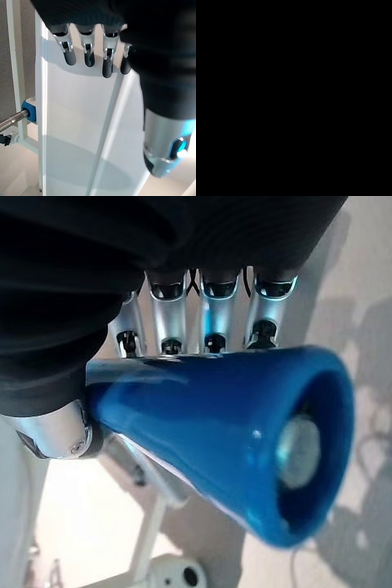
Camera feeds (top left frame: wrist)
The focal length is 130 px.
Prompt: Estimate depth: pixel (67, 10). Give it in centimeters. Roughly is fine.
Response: roughly 6 centimeters

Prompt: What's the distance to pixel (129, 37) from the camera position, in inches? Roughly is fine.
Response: roughly 2 inches

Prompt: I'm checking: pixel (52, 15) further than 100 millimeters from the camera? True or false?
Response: false

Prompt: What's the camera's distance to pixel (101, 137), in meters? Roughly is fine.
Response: roughly 0.21 meters

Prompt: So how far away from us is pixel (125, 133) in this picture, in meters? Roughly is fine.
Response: roughly 0.19 meters

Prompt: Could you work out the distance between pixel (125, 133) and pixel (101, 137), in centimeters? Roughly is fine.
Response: roughly 4 centimeters

